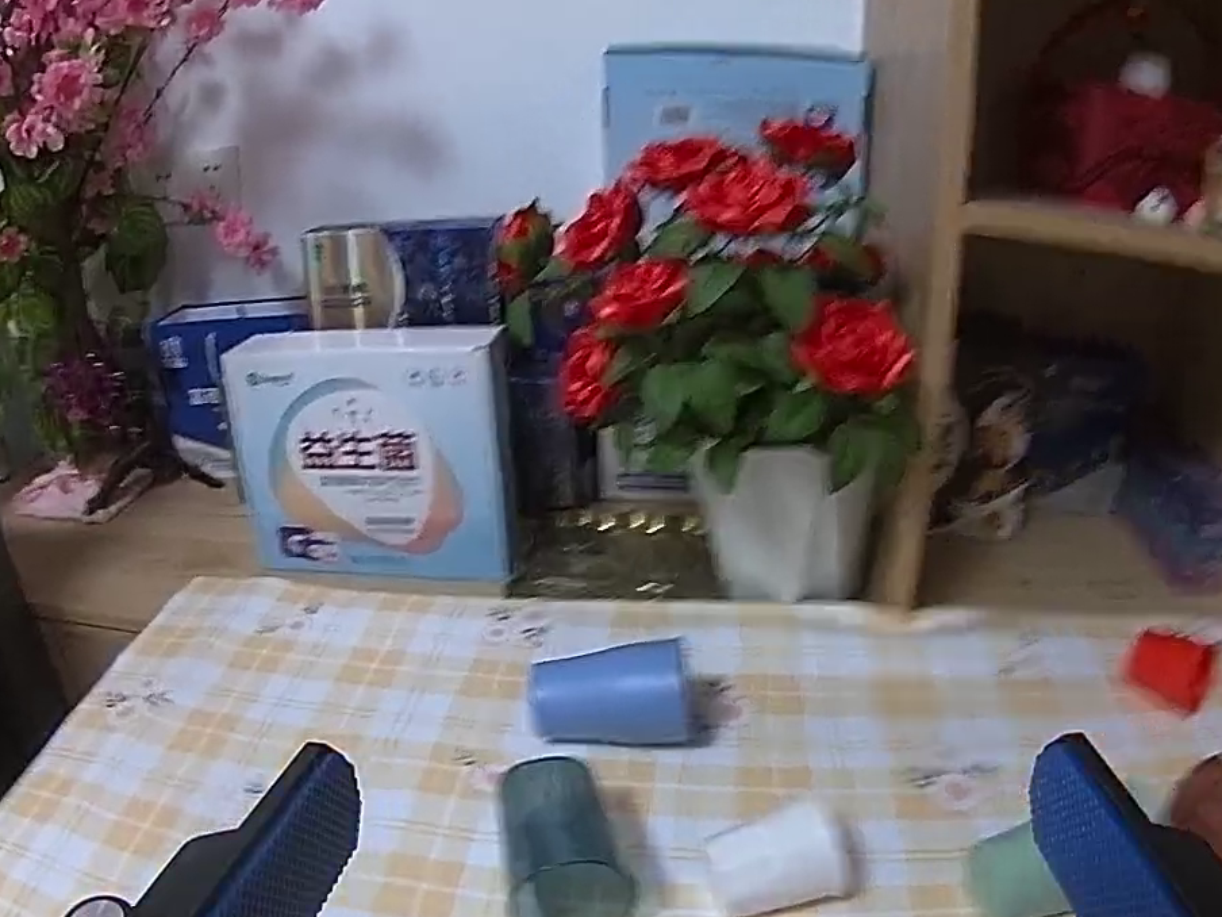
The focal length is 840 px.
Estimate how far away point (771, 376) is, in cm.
57.2
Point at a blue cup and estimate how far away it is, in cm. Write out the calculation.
Location: (630, 695)
Edge pixels: (531, 708), (692, 690)
Apparent size = √((692 - 531)² + (708 - 690)²) = 162 px
Actual size ≈ 11.0 cm
Distance from the camera = focal length · actual size / apparent size = 840 · 11.0 / 162 = 57.0 cm
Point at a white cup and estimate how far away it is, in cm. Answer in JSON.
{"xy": [780, 860], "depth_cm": 41.8}
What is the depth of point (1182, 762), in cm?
53.8
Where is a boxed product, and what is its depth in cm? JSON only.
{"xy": [368, 440], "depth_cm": 74.1}
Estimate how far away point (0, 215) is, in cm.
68.8
